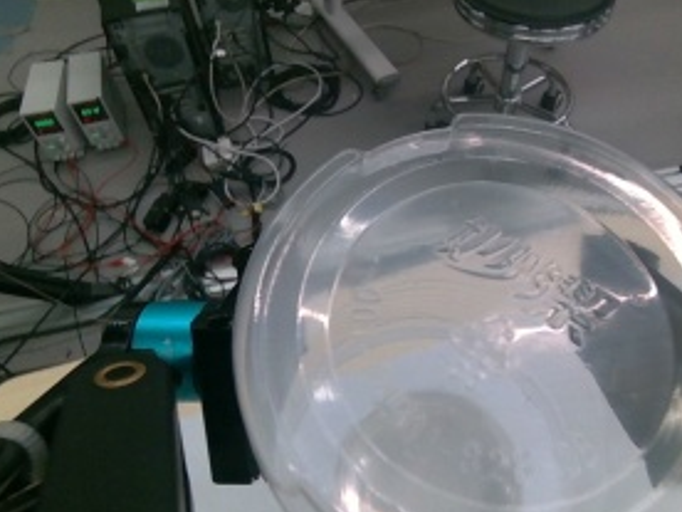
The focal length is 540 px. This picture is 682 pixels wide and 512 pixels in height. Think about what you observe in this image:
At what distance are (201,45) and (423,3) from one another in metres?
0.849

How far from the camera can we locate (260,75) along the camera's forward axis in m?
1.561

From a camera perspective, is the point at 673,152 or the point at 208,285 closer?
the point at 208,285

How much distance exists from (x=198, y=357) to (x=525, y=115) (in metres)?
1.398

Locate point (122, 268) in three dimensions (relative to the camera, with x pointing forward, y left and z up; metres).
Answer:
(1.242, 0.482, -0.029)

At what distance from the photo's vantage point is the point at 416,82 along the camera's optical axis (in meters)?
1.566

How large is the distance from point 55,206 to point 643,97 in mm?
1599

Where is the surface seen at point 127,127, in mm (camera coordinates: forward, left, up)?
(1512, 571, 345)

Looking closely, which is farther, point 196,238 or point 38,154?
point 38,154

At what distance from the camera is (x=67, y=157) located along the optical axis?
1.451m

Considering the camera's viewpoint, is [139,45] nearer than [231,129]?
Yes

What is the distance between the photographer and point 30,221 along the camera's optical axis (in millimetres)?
1359

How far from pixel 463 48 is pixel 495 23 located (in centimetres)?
69.5

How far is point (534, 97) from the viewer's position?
1.386m

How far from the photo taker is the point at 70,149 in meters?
1.436

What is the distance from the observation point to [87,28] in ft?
6.045

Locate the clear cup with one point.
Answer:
[488, 332]

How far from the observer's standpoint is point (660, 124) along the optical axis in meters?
1.401
